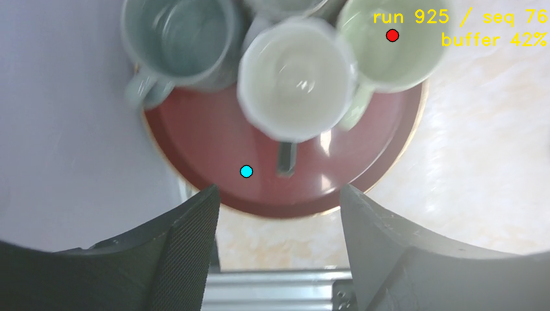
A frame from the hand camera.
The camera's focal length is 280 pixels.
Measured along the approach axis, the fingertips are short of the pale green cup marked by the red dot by 19.5 centimeters.
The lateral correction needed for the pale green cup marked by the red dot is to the right.
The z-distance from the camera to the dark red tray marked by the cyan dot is 33.9 centimeters.
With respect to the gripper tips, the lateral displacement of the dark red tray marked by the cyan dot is 4.0 centimeters left.
